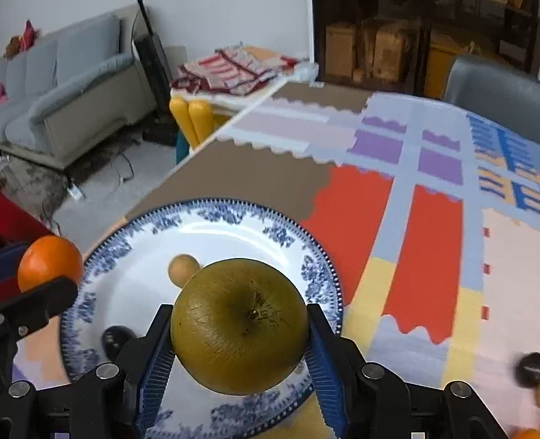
sensor-to-surface at (388, 249) distance (meters) ... 0.259
distance the surface at (5, 150) to the surface at (492, 155) (meters) ... 2.886
camera depth of the surface at (416, 89) (meters) ... 1.001
point-to-point distance the surface at (407, 83)–the surface at (26, 316) (meters) ... 1.308
depth of the surface at (492, 155) (meters) ... 0.369
depth difference (the surface at (5, 150) farther than the surface at (407, 83)) (meters) ... 0.740
range to the surface at (47, 105) (meters) ... 1.183
depth reading for the surface at (26, 316) (meters) ... 0.098
